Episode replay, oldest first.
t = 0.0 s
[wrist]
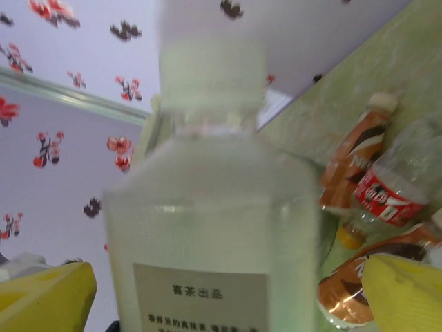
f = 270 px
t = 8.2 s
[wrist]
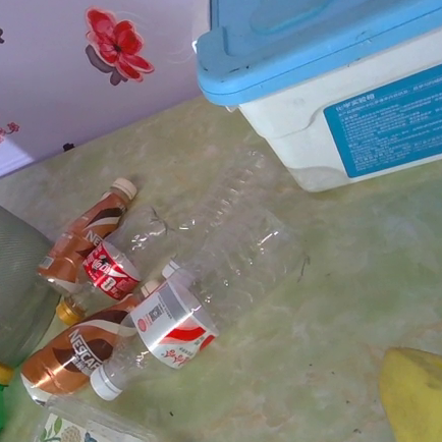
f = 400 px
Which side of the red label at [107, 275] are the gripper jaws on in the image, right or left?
right

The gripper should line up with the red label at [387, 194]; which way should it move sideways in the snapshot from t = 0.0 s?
right

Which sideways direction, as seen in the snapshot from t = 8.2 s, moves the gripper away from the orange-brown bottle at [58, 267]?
right

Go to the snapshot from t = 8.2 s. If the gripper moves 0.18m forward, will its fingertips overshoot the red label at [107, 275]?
nope

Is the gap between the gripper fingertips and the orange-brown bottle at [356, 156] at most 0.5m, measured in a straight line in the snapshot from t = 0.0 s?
yep

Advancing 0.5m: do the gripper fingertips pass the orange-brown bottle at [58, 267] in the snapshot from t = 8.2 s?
yep

